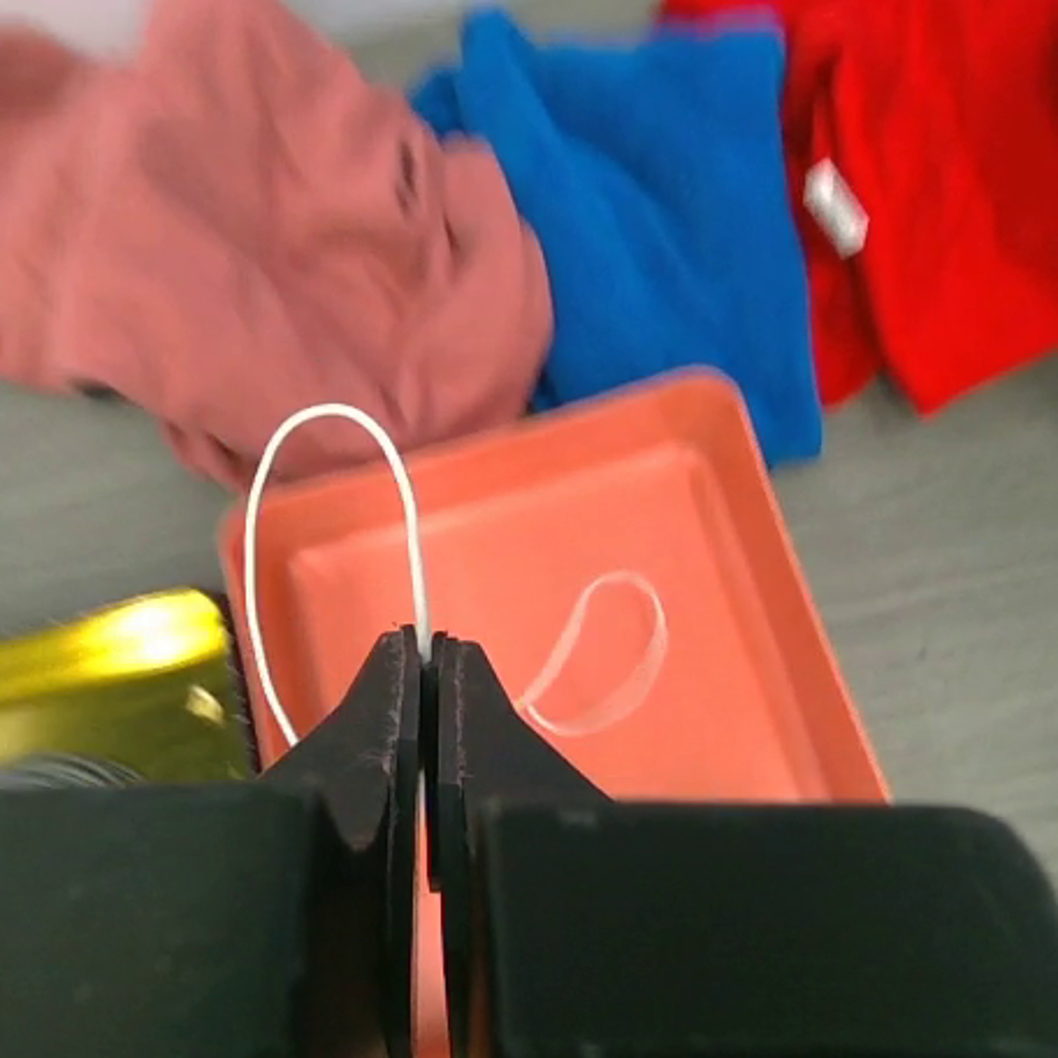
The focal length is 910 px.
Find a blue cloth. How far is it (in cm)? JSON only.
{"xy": [683, 189], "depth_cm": 32.8}
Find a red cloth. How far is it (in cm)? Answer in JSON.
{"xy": [961, 189], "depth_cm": 31.1}
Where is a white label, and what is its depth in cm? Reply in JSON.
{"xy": [838, 207], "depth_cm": 29.9}
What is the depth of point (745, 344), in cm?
32.9
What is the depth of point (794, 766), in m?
0.317
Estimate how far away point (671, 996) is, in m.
0.030
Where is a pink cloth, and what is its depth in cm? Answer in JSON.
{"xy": [244, 221], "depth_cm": 32.6}
